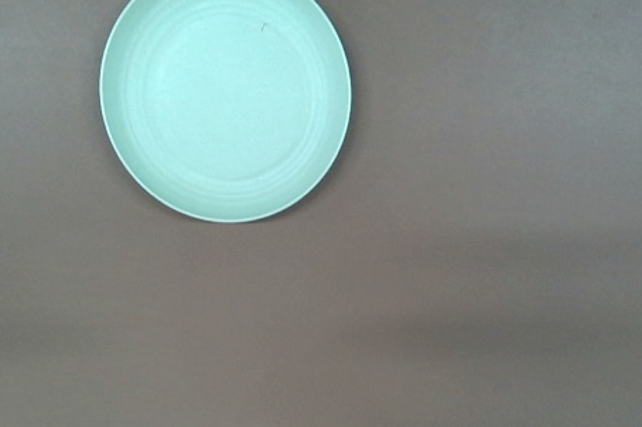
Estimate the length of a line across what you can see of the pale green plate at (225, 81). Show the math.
Physical span ~ 22.7 cm
Opposite edges: (101, 90), (349, 90)
Span in pixels = 349 - 101 = 248 px
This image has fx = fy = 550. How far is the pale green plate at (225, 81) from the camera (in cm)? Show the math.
Distance = focal length * physical span / span in pixels = 550 * 22.7 / 248 = 50.3 cm
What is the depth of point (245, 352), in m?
0.586
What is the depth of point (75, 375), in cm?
59.3
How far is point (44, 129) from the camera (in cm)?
52.2
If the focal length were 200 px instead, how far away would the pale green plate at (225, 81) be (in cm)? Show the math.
Distance = focal length * physical span / span in pixels = 200 * 22.7 / 248 = 18.3 cm
